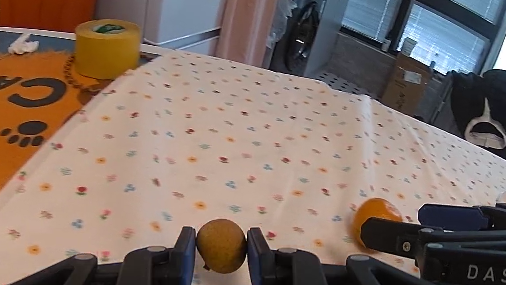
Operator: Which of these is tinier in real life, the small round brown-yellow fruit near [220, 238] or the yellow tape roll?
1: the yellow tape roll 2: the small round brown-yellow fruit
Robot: 2
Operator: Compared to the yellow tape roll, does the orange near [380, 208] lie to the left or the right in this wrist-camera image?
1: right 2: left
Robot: 1
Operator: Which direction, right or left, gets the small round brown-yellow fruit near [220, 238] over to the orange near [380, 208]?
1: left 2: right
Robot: 2
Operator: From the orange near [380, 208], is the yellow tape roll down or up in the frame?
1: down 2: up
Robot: 2
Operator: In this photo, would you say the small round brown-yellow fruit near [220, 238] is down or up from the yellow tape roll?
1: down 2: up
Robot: 1
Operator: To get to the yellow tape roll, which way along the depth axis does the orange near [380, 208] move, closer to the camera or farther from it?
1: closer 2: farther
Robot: 2
